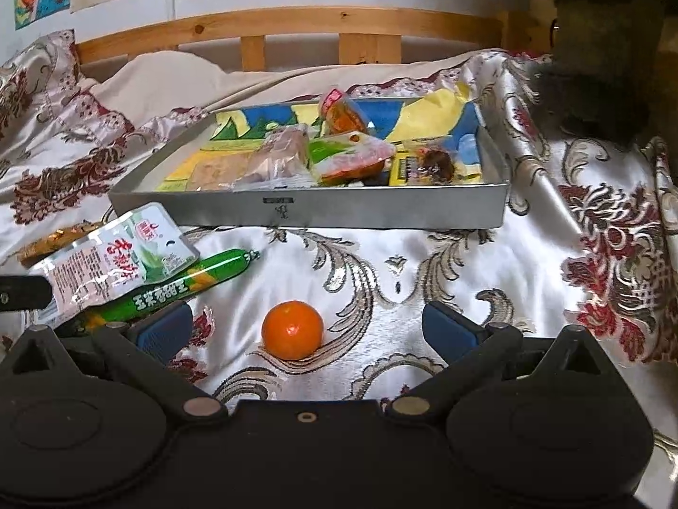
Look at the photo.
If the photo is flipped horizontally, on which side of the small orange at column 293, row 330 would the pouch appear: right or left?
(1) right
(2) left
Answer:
1
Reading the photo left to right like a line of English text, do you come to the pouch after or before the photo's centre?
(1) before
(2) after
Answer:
1
